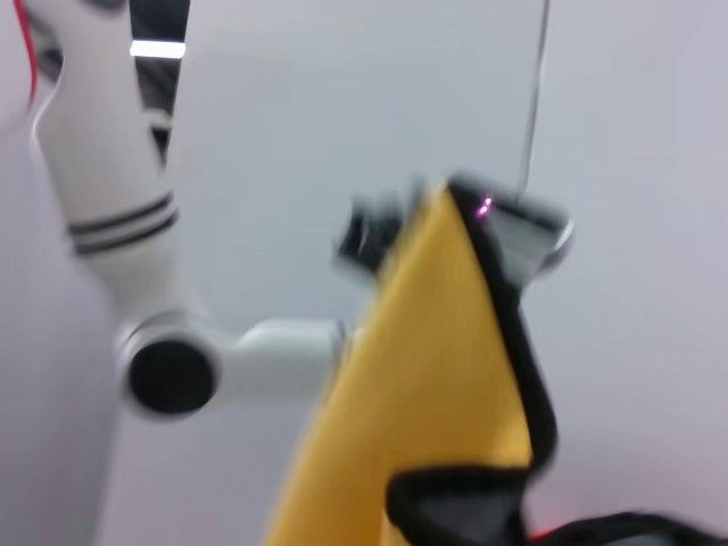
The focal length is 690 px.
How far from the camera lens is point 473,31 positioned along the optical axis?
723 millimetres

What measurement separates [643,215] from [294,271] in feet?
1.178

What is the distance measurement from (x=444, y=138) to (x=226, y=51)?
0.245 m

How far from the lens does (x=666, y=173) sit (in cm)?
68.6

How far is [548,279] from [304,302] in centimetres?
25.4

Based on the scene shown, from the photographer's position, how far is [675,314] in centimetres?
67.6

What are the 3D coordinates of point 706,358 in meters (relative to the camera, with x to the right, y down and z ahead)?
(0.322, 0.081, 0.668)

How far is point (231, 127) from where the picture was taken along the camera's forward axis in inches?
29.22

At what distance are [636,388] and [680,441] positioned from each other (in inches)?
2.46

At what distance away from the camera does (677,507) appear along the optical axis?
0.651 meters

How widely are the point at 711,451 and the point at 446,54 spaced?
0.471 m

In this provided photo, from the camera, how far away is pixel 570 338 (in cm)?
69.1

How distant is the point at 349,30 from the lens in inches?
28.82

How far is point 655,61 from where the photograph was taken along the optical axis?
0.696 metres

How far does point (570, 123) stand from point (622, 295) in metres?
0.181

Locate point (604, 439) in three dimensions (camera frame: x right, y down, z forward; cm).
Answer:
(22.6, 16.0, 67.4)

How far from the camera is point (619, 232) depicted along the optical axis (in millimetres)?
691

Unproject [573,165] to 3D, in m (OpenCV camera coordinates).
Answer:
(0.205, -0.111, 0.702)
